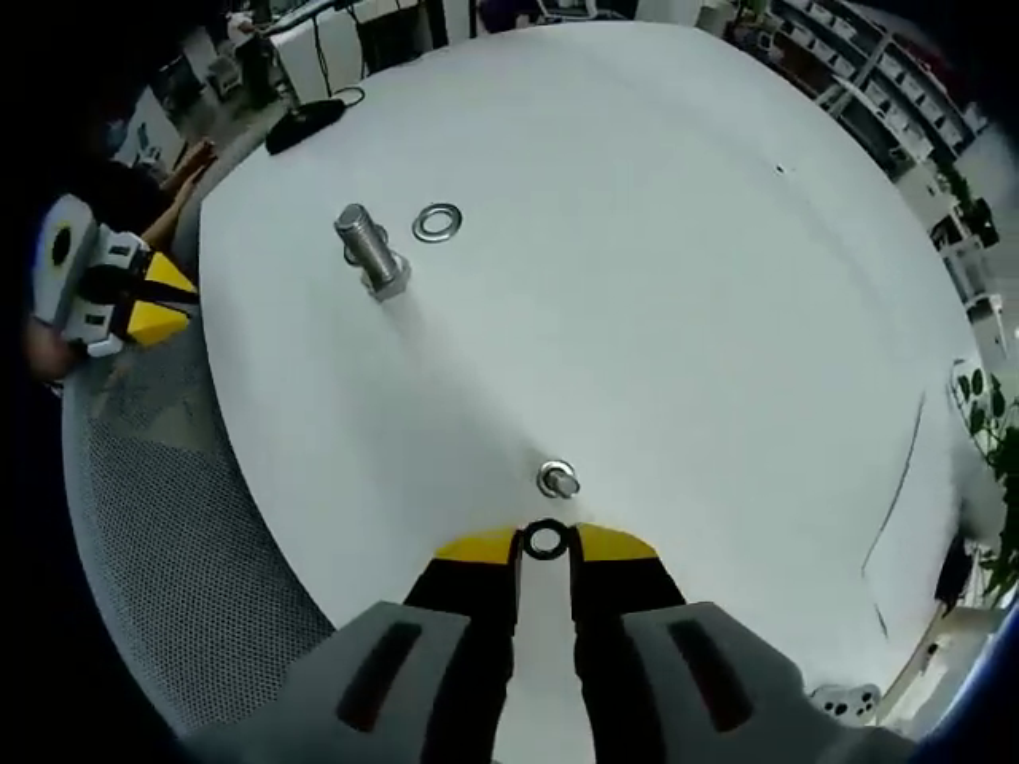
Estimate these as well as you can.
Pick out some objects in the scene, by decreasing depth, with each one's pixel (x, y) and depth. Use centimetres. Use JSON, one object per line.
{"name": "silver metal bolt", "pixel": [387, 274], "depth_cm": 18.7}
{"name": "silver metal bolt", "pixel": [554, 479], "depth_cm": 17.8}

